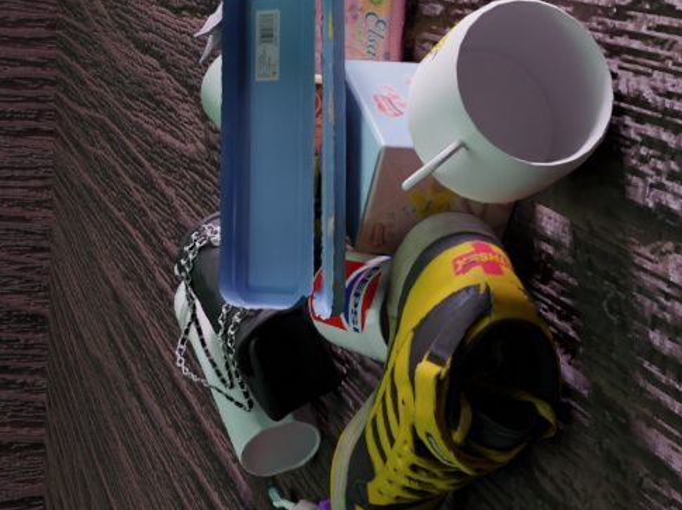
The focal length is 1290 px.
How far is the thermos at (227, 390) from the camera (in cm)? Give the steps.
Edges: (172, 298), (320, 448)
Physical size across the view ≈ 18.8 cm
Size in the image = √((320 - 172)² + (448 - 298)²) = 211 px
Distance from the camera = focal length × physical size / size in the image = 1290 × 18.8 / 211 = 114.9 cm
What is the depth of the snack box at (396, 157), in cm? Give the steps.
Edges: (387, 61), (387, 254)
Physical size across the view ≈ 11.5 cm
Size in the image = 254 - 61 = 193 px
Distance from the camera = focal length × physical size / size in the image = 1290 × 11.5 / 193 = 76.9 cm
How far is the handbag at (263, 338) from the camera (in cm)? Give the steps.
Edges: (195, 226), (301, 408)
Physical size across the view ≈ 17.0 cm
Size in the image = √((301 - 195)² + (408 - 226)²) = 211 px
Distance from the camera = focal length × physical size / size in the image = 1290 × 17.0 / 211 = 103.9 cm
